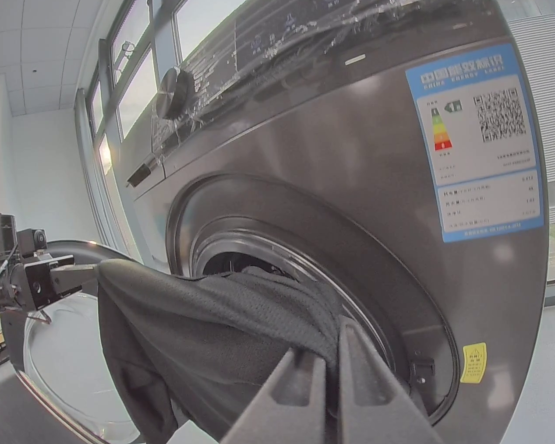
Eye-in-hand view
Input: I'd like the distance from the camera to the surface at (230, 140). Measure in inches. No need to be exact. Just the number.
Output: 8
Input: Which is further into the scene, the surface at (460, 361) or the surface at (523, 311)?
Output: surface at (460, 361)
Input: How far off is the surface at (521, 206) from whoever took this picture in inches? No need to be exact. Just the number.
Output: 3
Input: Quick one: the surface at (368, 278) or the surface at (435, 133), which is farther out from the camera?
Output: surface at (368, 278)
